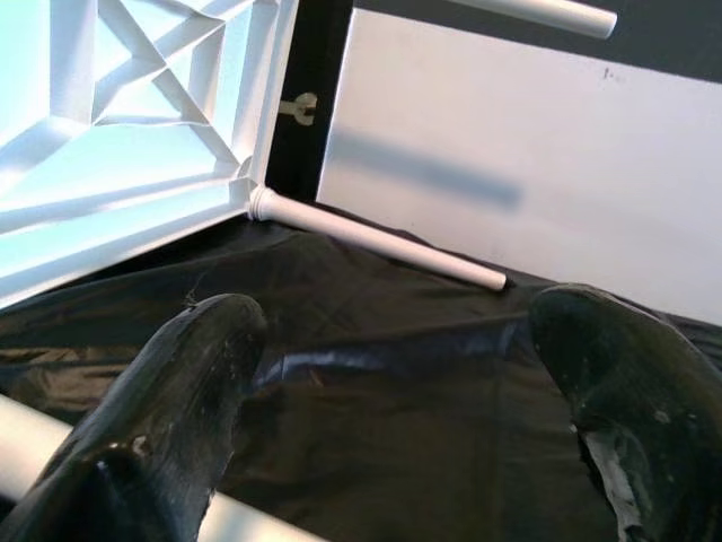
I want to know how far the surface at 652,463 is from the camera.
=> 6.5 centimeters
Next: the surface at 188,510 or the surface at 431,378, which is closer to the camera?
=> the surface at 188,510
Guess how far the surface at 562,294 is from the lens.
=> 8.9 centimeters
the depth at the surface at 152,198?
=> 42.7 centimeters
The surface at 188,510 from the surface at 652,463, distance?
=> 6.8 centimeters
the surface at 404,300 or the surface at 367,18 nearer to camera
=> the surface at 404,300
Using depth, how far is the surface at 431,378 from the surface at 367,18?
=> 59.8 centimeters
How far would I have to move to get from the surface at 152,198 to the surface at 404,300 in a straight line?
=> 26.9 centimeters
